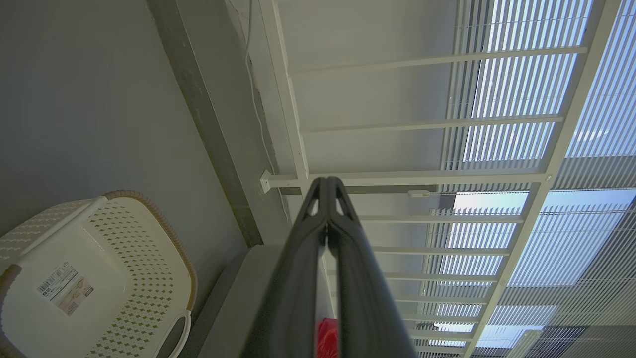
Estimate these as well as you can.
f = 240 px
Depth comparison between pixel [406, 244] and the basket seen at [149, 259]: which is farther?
pixel [406, 244]

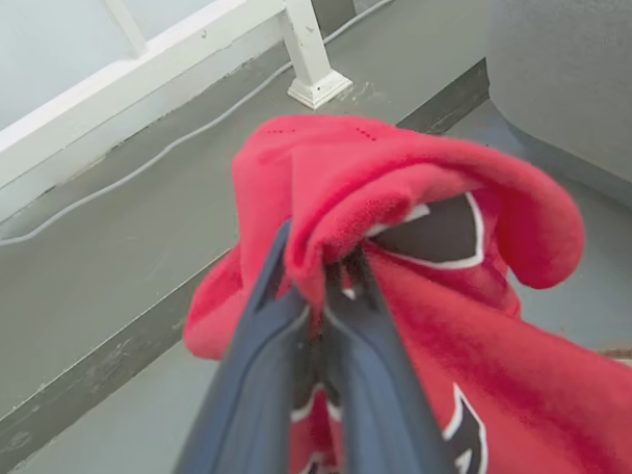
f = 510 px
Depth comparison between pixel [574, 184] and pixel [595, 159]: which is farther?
pixel [574, 184]

